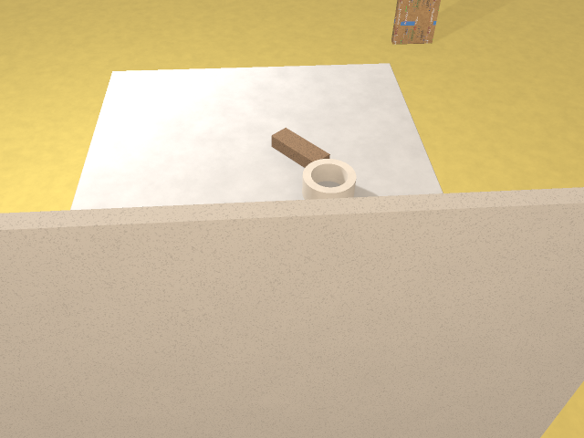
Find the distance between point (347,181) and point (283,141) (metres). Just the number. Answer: 0.202
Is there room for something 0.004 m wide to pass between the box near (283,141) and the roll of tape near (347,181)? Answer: Yes
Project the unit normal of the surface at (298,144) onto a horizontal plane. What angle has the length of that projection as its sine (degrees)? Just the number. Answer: 0
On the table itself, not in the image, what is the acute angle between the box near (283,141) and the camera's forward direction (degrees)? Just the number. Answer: 45
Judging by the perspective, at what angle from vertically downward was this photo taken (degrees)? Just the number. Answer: 46
